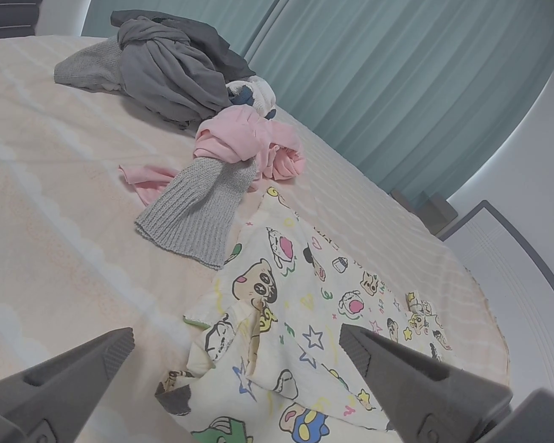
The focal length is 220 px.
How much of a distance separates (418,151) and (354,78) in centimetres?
65.9

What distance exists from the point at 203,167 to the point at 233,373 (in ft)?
0.606

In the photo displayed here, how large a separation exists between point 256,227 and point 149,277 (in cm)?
13.2

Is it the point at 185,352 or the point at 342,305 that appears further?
the point at 342,305

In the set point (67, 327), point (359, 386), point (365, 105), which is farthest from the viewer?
point (365, 105)

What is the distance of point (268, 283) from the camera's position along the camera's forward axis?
7.36 inches

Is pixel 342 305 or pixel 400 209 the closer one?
pixel 342 305

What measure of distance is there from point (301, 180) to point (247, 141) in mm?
271

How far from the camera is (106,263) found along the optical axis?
0.430 ft

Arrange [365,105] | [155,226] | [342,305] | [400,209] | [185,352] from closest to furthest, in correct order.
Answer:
1. [185,352]
2. [155,226]
3. [342,305]
4. [400,209]
5. [365,105]

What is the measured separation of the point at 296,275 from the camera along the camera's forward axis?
244 mm

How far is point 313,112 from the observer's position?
52.86 inches

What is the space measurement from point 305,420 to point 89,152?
331 mm

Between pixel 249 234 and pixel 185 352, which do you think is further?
pixel 249 234

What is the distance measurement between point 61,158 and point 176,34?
0.773 feet

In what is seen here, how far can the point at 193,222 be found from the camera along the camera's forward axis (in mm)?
211

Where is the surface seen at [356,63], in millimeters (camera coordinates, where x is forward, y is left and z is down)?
(1145, -512, -943)

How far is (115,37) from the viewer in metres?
0.228

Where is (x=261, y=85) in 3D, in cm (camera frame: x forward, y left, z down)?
(42.5, 2.5, -29.0)

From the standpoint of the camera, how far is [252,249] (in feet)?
0.712

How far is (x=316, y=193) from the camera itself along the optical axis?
0.507 metres

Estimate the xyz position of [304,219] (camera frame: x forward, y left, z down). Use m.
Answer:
(0.374, -0.047, -0.003)

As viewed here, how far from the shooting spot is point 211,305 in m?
0.158
